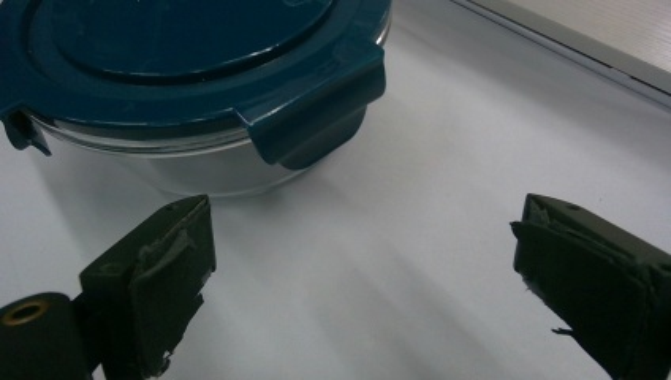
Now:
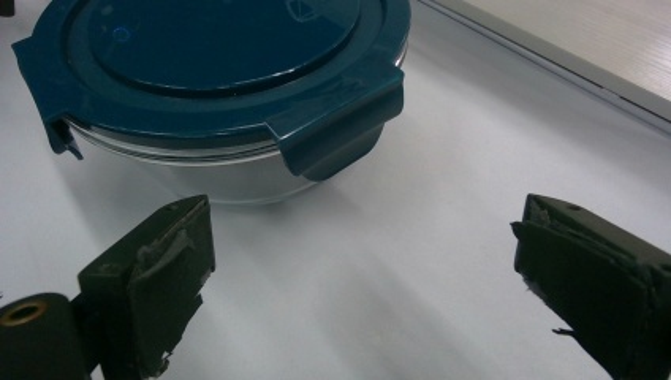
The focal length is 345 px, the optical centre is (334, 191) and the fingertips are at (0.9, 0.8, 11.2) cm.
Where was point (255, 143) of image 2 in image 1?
[226, 132]
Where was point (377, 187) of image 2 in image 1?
[368, 177]
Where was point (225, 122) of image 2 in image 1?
[196, 109]
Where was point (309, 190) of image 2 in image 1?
[294, 180]
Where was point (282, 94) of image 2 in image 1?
[255, 76]
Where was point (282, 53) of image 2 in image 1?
[255, 32]
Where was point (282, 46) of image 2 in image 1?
[256, 27]
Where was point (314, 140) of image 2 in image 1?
[288, 127]
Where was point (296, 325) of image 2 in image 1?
[290, 323]
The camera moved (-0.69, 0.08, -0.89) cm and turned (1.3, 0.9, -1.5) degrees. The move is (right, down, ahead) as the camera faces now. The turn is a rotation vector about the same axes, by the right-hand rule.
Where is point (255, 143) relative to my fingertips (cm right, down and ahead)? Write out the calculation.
Match in image 1: (226, 132)
Lens distortion: small
Corrected for the turn = (226, 132) rotated by (-1.3, -0.9, 1.5) degrees = (222, 137)
Shift in x = 222 − 255 = -33 px
Pixels from centre = 222 − 334 = -112 px
Depth = (focal length × move right − pixels from centre × move ahead) ÷ shift = (345 × (-0.69) − (-112) × (-0.89)) ÷ (-33) = (-238.05 − 99.68) ÷ (-33) = -337.73 ÷ (-33) = 10.2 cm
Right of the camera = (x − centre x) × depth ÷ focal length = (255 − 334) × 10.2 ÷ 345 = -2.3 cm
Down from the camera = (y − centre y) × depth ÷ focal length = (143 − 191) × 10.2 ÷ 345 = -1.4 cm
From the fingertips = (right, down, depth) − fingertips = (-2.3, -1.4, 10.2) − (0.9, 0.8, 11.2) = (-3.2, -2.2, -1.0) cm
Between the fingers? no
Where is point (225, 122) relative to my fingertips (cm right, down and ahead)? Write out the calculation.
Match in image 1: (196, 109)
Lens distortion: small
Corrected for the turn = (196, 109) rotated by (-1.3, -0.9, 1.5) degrees = (193, 113)
Shift in x = 193 − 225 = -32 px
Pixels from centre = 193 − 334 = -141 px
Depth = (focal length × move right − pixels from centre × move ahead) ÷ shift = (345 × (-0.69) − (-141) × (-0.89)) ÷ (-32) = (-238.05 − 125.49) ÷ (-32) = -363.54 ÷ (-32) = 11.4 cm
Right of the camera = (x − centre x) × depth ÷ focal length = (225 − 334) × 11.4 ÷ 345 = -3.6 cm
Down from the camera = (y − centre y) × depth ÷ focal length = (122 − 191) × 11.4 ÷ 345 = -2.3 cm
From the fingertips = (right, down, depth) − fingertips = (-3.6, -2.3, 11.4) − (0.9, 0.8, 11.2) = (-4.5, -3.1, 0.2) cm
Between the fingers? no
